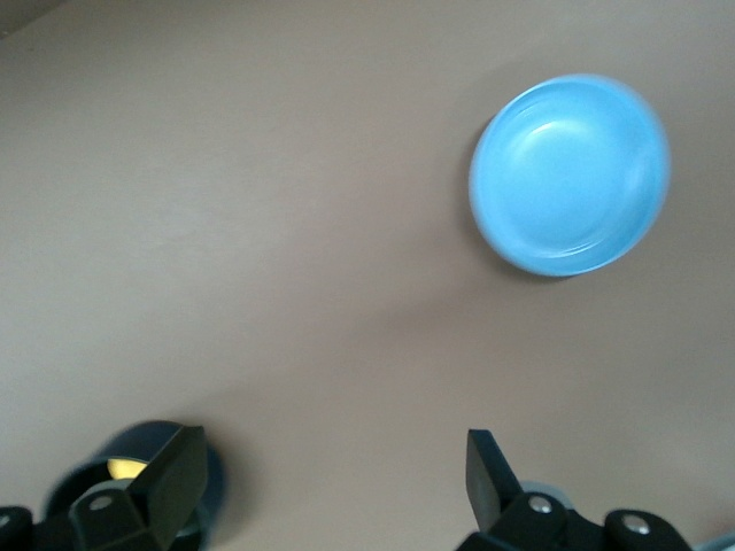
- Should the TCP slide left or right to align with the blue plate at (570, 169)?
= right
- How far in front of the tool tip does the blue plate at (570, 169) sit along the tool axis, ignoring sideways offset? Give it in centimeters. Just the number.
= 31.7
